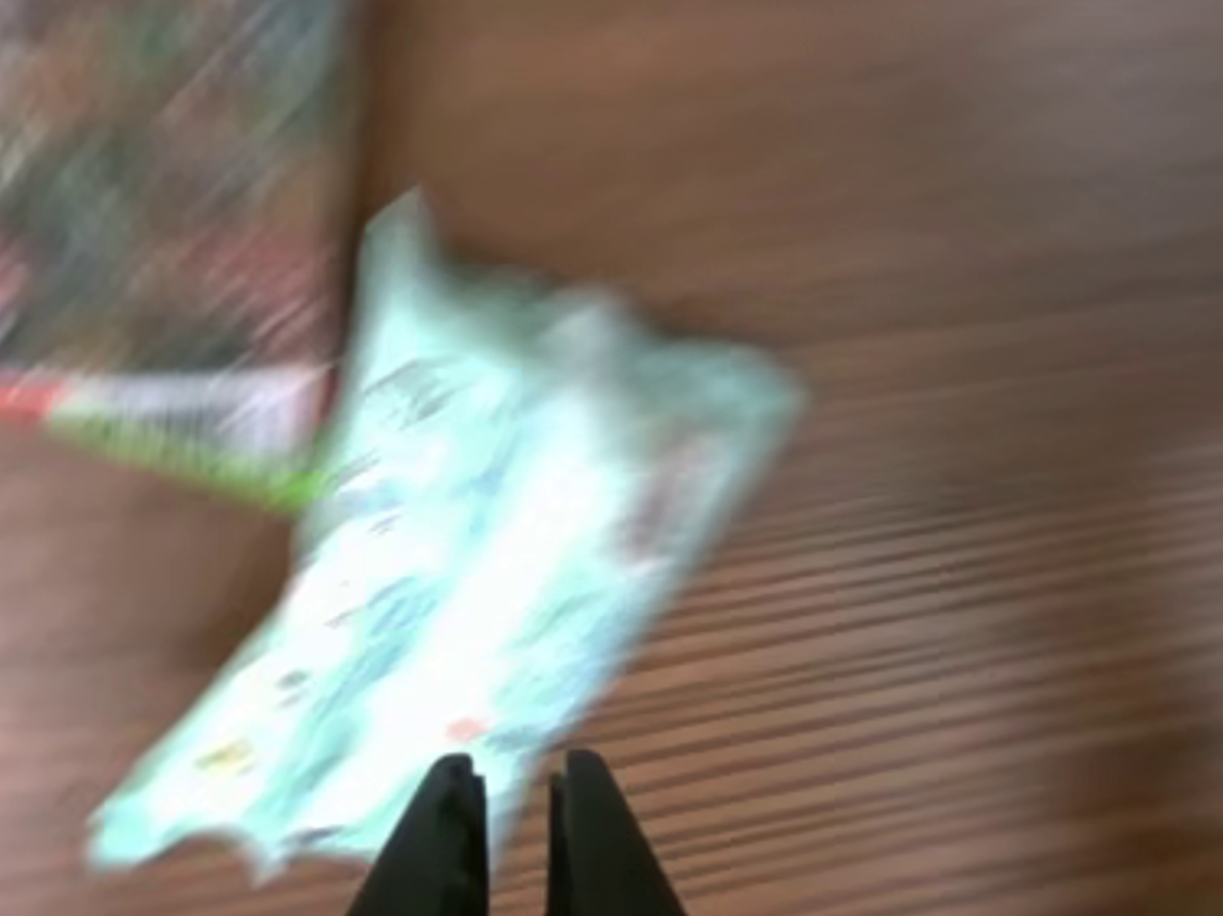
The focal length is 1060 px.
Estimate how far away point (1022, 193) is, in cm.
20.7
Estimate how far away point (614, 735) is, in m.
0.24
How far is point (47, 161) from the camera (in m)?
0.17
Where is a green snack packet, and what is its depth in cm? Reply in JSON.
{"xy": [556, 438], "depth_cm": 19.4}
